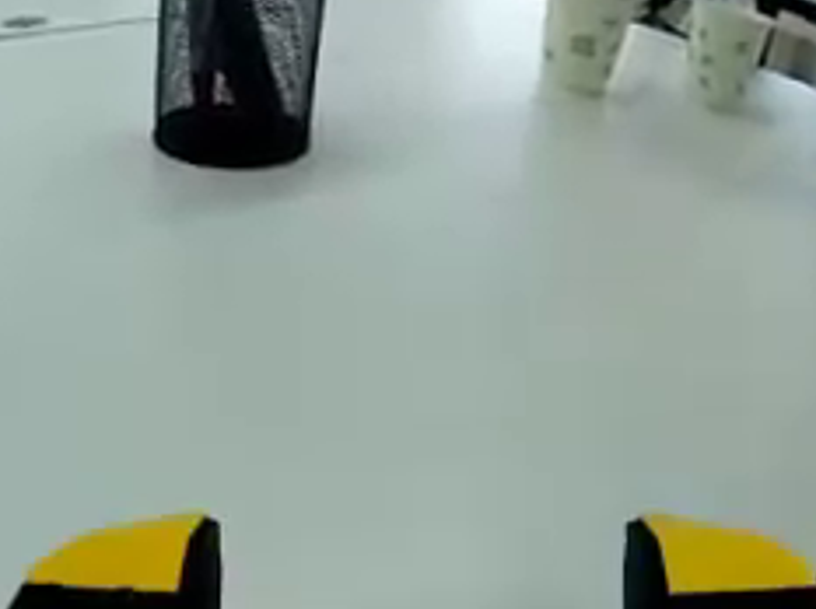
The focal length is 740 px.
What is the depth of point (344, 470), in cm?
18.7
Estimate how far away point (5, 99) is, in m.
0.39
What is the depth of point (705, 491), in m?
0.19
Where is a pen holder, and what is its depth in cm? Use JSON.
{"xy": [243, 8], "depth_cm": 31.4}
